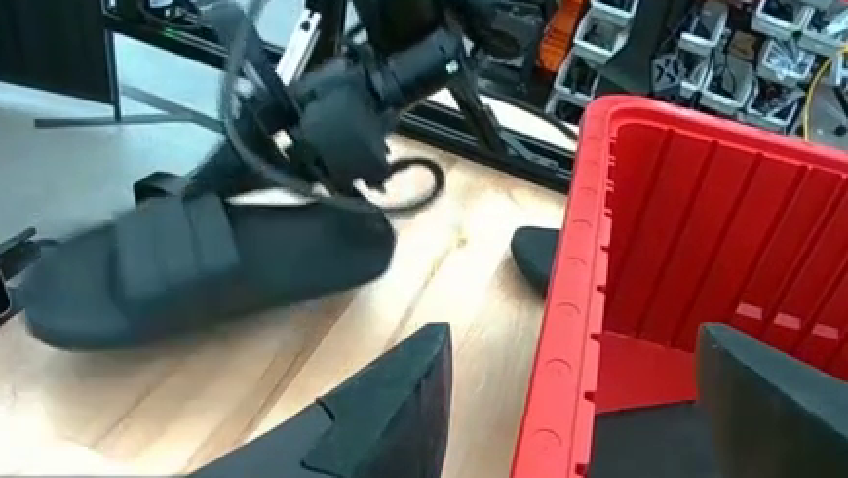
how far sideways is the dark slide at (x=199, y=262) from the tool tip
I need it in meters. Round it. With respect to the gripper tips, the lateral displacement of the dark slide at (x=199, y=262) is 0.21 m to the left.
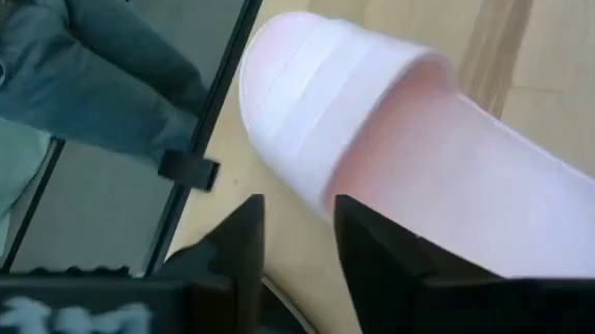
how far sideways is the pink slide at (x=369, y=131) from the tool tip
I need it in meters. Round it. With respect to the gripper tips, the lateral displacement of the pink slide at (x=369, y=131) is 0.04 m to the right.
